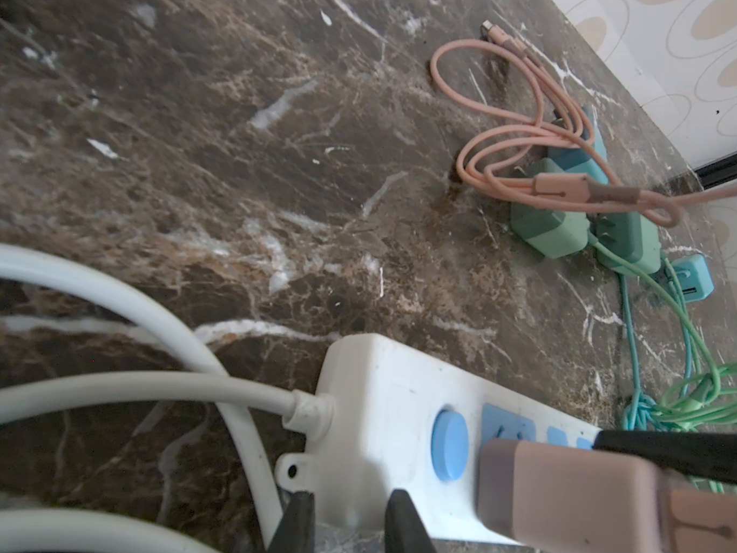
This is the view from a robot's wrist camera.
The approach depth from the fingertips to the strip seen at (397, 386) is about 2.5 cm.
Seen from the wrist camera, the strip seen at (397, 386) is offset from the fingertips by 1.5 cm to the right.
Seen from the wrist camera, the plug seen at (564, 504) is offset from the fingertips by 5.7 cm to the right.
